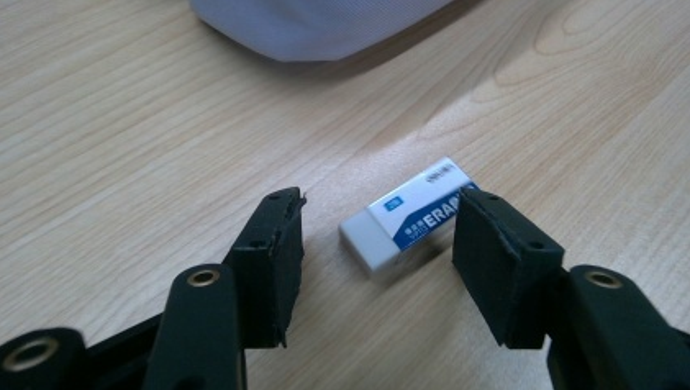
1. Depth estimate for point (87, 53), please. Give it in mm. Reply in plain English.
Its depth is about 154 millimeters.
2. Say the depth of the eraser at (407, 217). Give it in mm. Reply in plain English.
I'd estimate 105 millimeters.
3. Who's closer to the camera, point (146, 243) or point (502, 295)? Reply in plain English.
Point (502, 295), it seems.
4. What's the camera's distance to point (528, 92) in mm? Reply in plain English.
Point (528, 92) sits about 146 millimeters away.
5. Could you work out the distance between the eraser at (407, 217) and point (87, 53) in mm? Reply in plain English.
156 millimeters or so.
